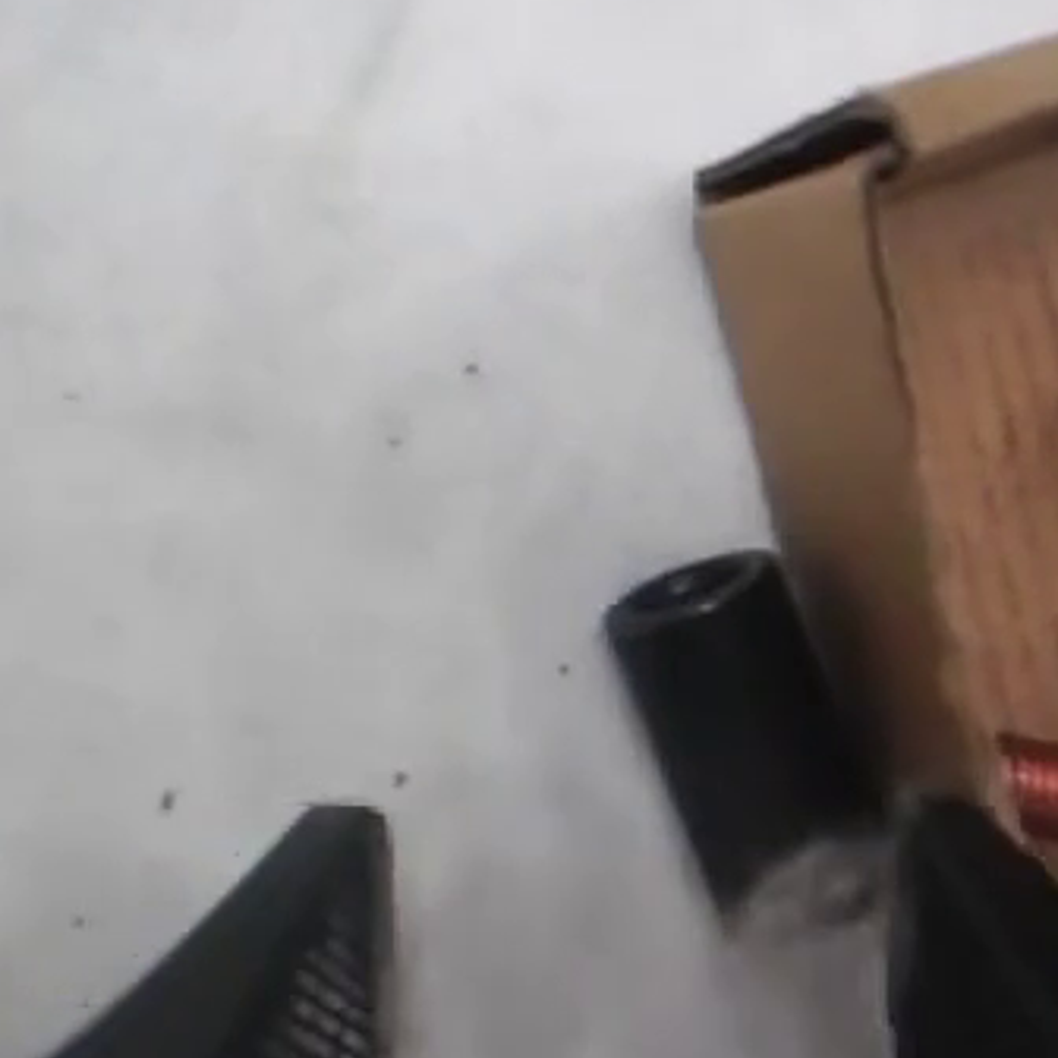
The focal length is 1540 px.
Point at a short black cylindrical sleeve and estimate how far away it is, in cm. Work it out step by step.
Pixel: (725, 710)
Edge pixels: (656, 760), (830, 686)
Span in the image = √((830 − 656)² + (760 − 686)²) = 189 px
Real span ≈ 1.8 cm
Depth = focal length × real span ÷ span in the image = 1540 × 1.8 ÷ 189 = 14.7 cm
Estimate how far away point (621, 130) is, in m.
0.15
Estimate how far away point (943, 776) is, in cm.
13.1
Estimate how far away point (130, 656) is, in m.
0.14
